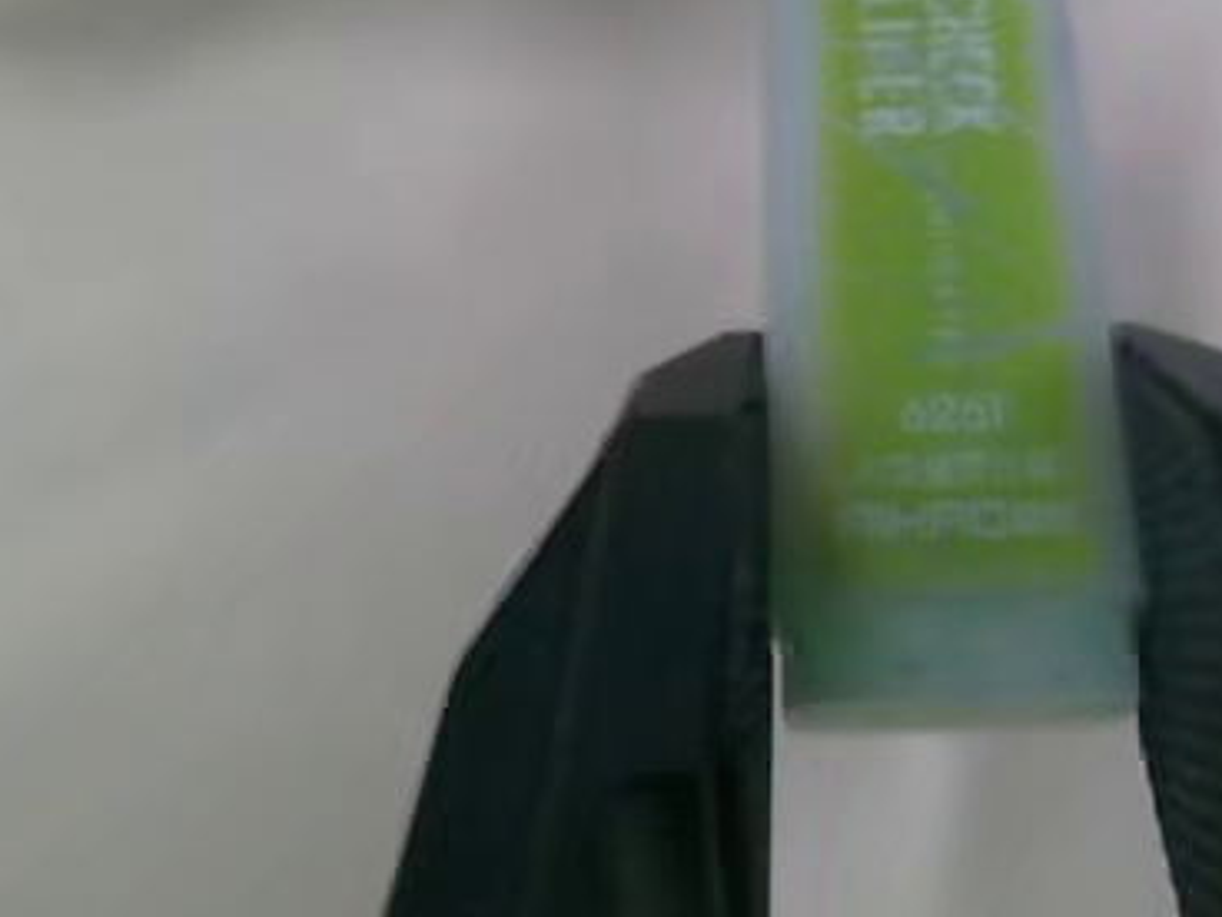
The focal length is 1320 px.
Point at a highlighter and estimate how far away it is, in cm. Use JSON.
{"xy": [934, 284], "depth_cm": 8.8}
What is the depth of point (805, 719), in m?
0.080
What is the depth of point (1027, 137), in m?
0.092
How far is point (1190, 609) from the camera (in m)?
0.073
